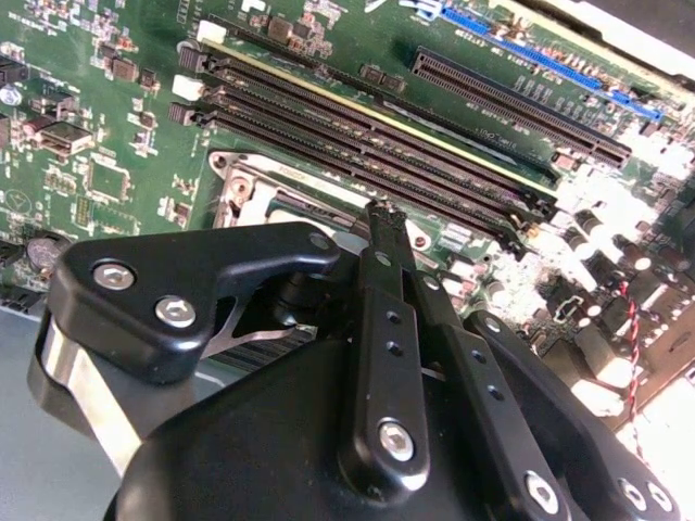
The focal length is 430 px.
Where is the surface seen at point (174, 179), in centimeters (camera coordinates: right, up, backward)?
(-7.6, 3.5, -18.8)

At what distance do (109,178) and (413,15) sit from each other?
14.4 centimetres

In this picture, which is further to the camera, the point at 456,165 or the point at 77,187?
the point at 77,187

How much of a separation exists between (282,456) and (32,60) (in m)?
0.188

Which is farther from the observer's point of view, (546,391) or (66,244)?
(66,244)

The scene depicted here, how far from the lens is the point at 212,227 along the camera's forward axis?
19.7 centimetres

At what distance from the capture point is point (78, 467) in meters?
0.178

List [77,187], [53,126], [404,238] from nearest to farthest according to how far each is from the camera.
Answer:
[404,238], [53,126], [77,187]

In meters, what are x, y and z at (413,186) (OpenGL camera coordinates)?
(0.028, 0.030, -0.179)

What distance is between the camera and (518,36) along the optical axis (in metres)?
0.108

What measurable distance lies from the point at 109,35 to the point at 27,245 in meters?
0.110

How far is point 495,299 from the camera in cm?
19.9

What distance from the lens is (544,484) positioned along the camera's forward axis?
0.067 metres

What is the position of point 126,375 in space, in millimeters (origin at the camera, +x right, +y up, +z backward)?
(-36, -19, -70)

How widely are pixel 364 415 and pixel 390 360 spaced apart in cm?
1.6

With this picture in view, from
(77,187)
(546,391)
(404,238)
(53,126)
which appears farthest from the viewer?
(77,187)

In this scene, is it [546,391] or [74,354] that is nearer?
[74,354]

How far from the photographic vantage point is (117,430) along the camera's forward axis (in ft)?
0.212

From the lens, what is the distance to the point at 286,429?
66 mm

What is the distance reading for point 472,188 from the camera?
0.585ft

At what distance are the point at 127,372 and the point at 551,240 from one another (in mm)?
158

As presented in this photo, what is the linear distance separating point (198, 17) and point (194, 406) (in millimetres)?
146

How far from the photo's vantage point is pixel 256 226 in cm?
10.8
